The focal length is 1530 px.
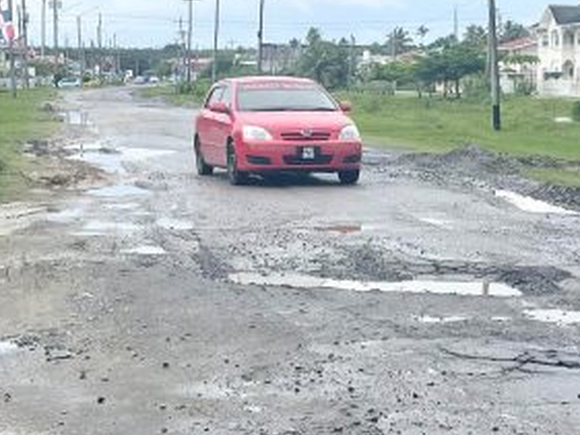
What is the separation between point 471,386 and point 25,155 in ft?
68.7

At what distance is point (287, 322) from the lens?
1120cm

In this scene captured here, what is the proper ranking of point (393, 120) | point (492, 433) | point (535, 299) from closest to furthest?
1. point (492, 433)
2. point (535, 299)
3. point (393, 120)

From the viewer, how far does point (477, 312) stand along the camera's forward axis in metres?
11.6

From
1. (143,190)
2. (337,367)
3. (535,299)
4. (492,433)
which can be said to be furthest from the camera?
(143,190)

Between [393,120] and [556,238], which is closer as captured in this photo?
[556,238]

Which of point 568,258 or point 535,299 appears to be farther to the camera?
point 568,258

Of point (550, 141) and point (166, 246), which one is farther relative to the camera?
point (550, 141)

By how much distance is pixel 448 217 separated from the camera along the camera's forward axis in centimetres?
1845

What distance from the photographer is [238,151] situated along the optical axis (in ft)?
73.7

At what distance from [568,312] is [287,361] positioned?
2.87 meters

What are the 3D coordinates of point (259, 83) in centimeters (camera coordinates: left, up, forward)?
(47, 207, 2394)

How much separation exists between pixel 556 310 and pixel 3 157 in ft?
58.1

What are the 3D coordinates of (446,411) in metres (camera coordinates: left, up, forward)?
(-0.87, -1.07, 8.39)

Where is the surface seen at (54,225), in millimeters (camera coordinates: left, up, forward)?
(2650, -102, 17570)

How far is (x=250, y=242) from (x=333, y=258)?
5.22 ft

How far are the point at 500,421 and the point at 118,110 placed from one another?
51706mm

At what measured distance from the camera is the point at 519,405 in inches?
337

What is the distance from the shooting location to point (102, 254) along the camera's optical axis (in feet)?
49.2

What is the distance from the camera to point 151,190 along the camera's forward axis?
22.3 meters

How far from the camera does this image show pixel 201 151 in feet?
81.3

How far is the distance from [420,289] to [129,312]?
2.55 meters

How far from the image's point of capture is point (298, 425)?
26.5 ft
